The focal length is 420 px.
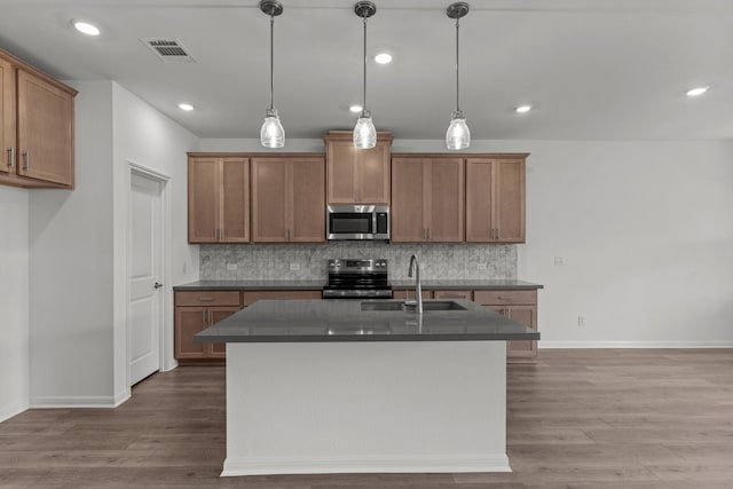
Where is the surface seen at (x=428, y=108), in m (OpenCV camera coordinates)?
(0.59, -1.29, 3.97)

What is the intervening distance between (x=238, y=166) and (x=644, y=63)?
3.87 meters

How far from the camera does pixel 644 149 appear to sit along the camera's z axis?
521 centimetres

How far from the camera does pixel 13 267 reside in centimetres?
309

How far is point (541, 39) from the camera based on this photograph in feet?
8.61

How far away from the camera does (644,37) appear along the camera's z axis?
8.54 ft

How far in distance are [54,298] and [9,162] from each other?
1.13m

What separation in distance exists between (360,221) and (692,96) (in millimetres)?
3281

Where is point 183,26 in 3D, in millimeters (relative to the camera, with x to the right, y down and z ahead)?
(-1087, -1295, 2488)

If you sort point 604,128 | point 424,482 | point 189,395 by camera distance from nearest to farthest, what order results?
point 424,482
point 189,395
point 604,128

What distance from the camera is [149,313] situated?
161 inches

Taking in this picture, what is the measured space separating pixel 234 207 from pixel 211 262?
0.82 metres

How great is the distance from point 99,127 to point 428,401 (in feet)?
10.4

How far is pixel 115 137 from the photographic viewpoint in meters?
3.30

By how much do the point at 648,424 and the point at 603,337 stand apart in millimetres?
2407

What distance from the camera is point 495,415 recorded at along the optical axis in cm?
231

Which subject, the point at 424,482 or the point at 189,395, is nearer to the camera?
the point at 424,482

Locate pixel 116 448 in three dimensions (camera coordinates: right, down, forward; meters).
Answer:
(-1.57, 1.28, 2.62)

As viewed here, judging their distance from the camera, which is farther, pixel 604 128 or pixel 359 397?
pixel 604 128

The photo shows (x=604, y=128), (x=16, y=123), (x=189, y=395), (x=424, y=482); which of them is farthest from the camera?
(x=604, y=128)

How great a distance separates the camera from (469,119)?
4.34 m

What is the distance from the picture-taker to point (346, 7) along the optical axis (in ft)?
7.48
